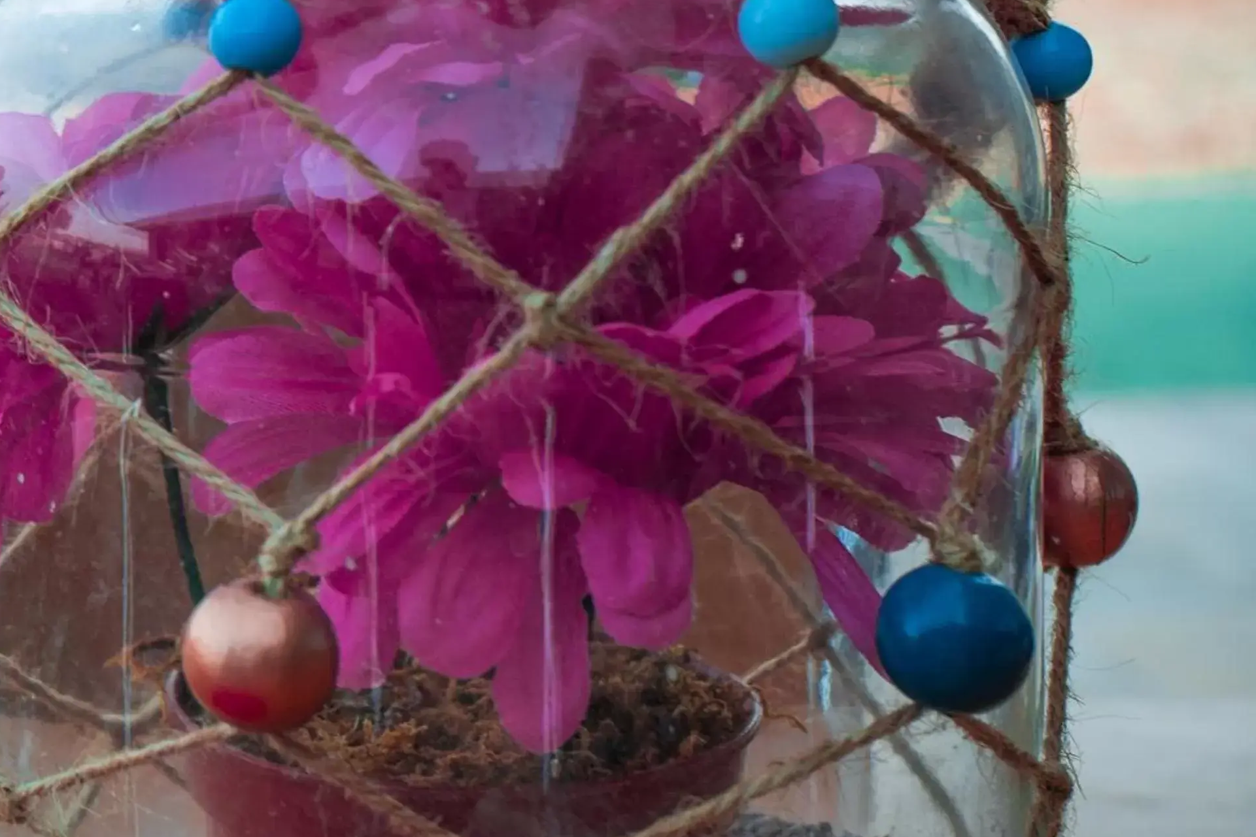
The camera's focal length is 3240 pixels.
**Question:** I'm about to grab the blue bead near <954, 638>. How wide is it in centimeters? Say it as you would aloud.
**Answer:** Two centimetres

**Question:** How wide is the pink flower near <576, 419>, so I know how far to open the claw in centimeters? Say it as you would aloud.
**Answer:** Twelve centimetres

